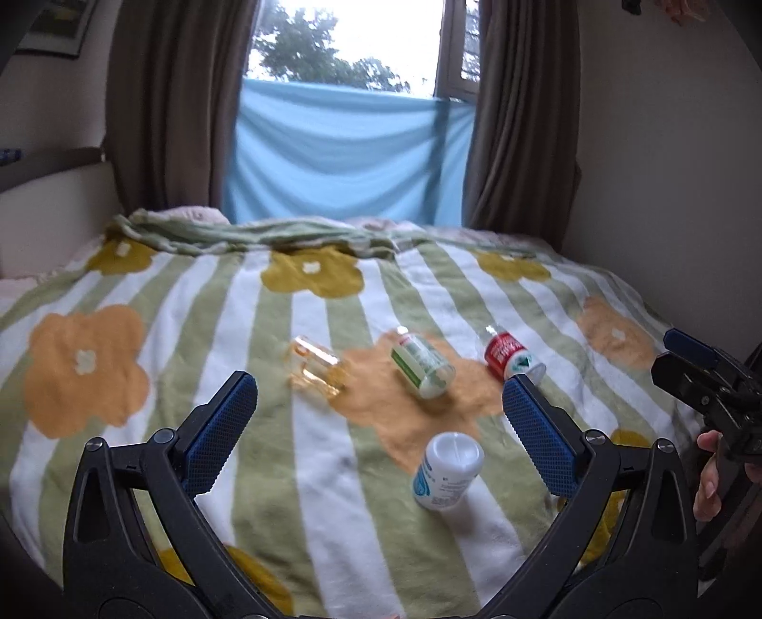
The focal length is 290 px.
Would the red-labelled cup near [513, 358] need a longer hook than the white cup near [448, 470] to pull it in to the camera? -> yes
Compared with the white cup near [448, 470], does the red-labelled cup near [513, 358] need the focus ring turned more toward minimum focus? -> no
